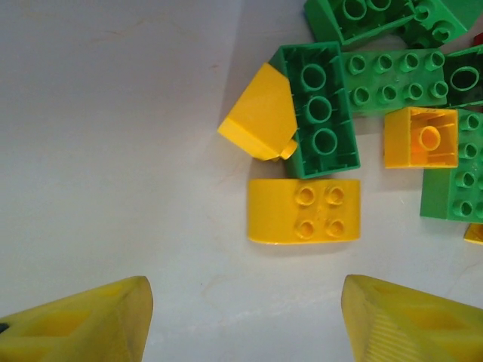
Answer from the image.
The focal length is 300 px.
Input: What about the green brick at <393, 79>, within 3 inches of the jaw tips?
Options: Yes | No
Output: No
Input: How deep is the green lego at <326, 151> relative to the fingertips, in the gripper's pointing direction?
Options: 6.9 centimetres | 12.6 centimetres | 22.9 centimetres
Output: 6.9 centimetres
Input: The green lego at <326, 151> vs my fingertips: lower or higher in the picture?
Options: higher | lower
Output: higher
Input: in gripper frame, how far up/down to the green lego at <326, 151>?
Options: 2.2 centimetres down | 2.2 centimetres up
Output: 2.2 centimetres up
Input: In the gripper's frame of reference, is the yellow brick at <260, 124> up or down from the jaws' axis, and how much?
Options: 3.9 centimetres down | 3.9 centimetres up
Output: 3.9 centimetres up
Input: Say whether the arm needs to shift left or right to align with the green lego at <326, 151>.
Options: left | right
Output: right
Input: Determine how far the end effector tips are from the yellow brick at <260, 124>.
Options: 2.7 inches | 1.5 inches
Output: 2.7 inches
